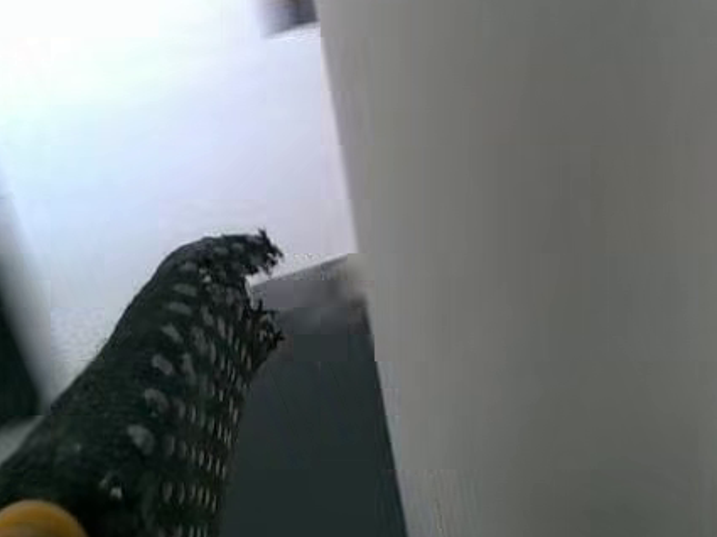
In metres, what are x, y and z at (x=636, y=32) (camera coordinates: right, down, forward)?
(0.016, -0.014, 0.038)

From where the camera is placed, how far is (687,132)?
1.60 inches

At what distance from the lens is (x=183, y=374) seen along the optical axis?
0.070 m

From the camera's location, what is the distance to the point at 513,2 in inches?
1.52

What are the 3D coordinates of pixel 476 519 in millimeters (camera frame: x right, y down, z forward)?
(10, 21, 58)

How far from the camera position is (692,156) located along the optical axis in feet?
0.135

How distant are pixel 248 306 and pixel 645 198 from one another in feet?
0.189

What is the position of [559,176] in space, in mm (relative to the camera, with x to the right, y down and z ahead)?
(12, -6, 41)

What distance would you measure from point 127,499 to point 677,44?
64 mm

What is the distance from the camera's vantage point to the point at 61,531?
0.228 ft

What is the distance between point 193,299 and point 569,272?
4.6 centimetres

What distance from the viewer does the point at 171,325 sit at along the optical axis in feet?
0.237

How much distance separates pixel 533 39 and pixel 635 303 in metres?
0.018

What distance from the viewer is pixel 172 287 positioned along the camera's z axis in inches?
3.11

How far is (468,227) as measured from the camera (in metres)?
0.046

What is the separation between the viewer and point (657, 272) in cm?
4.3

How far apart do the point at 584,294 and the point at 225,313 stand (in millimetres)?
47
